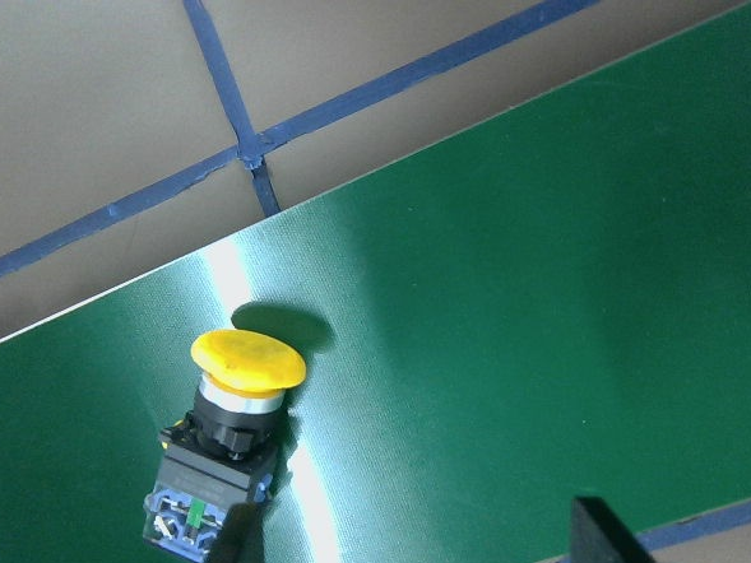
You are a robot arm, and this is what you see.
Gripper needs to go left or right to reach the yellow-capped button? Answer: left
How much should the claw move across and up or down to aim at the green conveyor belt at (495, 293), in centimetres? Answer: right 3.1 cm / up 5.9 cm
how far is the yellow-capped button off the gripper line vertically in the hand cam
(Unit: centimetres) Answer: up 3.5 cm
